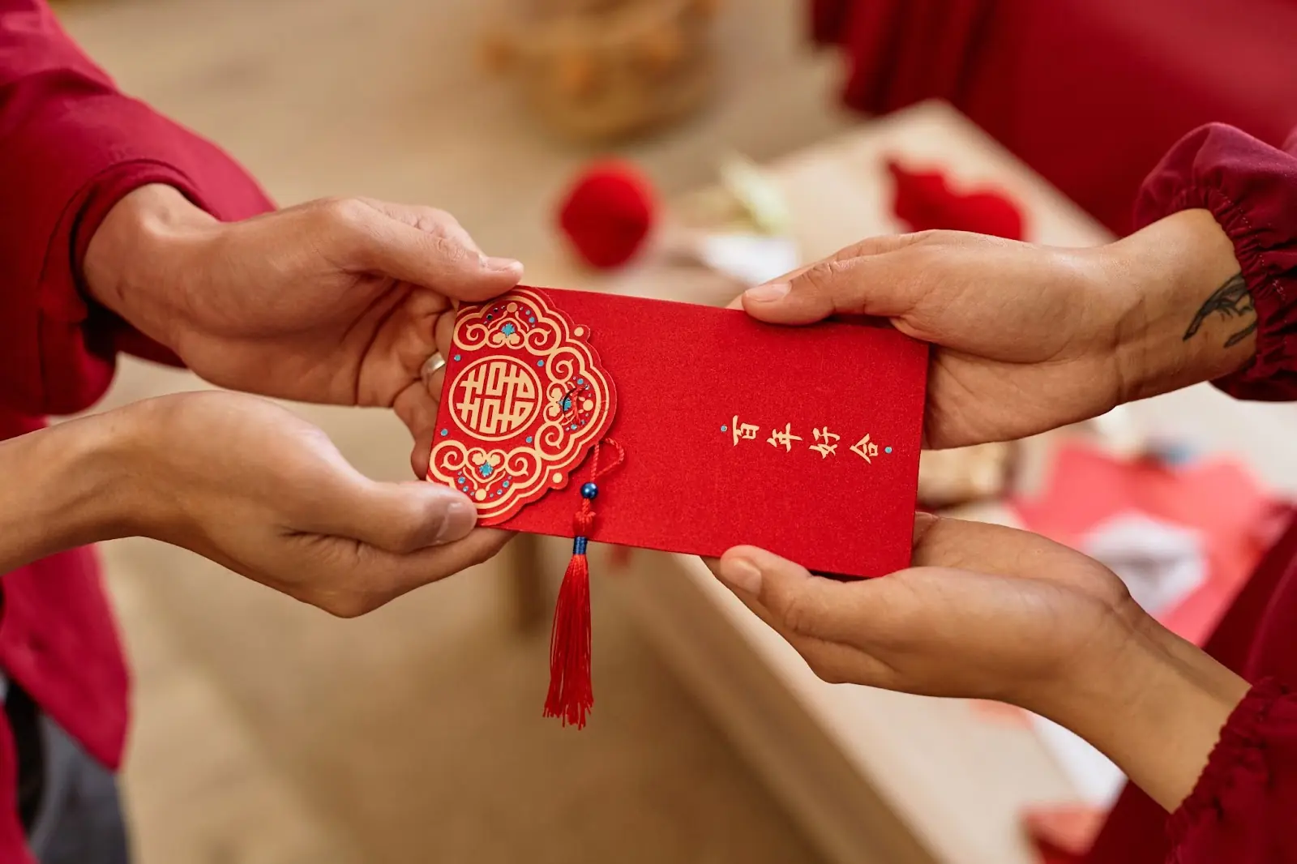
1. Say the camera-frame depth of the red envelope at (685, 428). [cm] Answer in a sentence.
Seen from the camera, the red envelope at (685, 428) lies at a depth of 60.2 cm.
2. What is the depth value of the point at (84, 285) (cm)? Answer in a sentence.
The distance from the camera to the point at (84, 285) is 63.3 cm.
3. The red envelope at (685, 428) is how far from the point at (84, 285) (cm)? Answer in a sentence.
As the crow flies, the point at (84, 285) to the red envelope at (685, 428) is 23.2 cm.
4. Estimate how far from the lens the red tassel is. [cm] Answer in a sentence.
The scene depth at the red tassel is 59.8 cm.
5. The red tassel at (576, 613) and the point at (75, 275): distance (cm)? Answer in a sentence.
The actual distance between the red tassel at (576, 613) and the point at (75, 275) is close to 22.5 cm.
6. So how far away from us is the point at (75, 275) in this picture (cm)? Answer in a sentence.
The camera's distance to the point at (75, 275) comes out to 62.8 cm.
